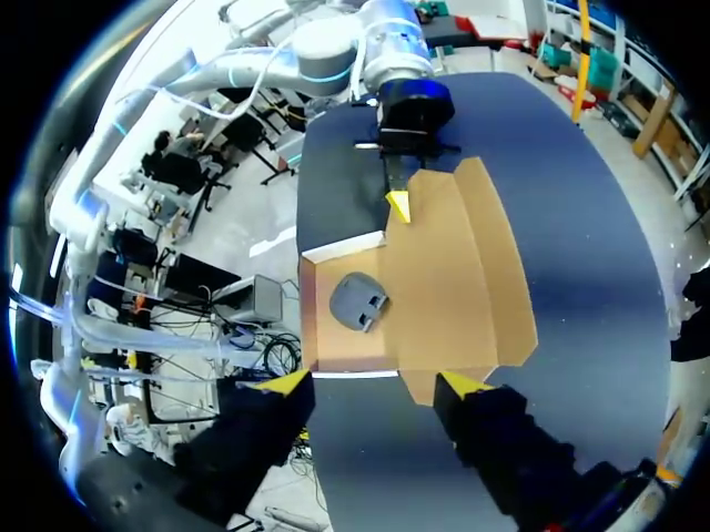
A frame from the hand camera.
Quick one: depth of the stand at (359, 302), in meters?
0.34 m
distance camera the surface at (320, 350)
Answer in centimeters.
36 cm
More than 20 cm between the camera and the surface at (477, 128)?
yep
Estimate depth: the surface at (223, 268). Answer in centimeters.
178 cm
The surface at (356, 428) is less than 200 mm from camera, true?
nope
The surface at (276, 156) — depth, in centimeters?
196 cm
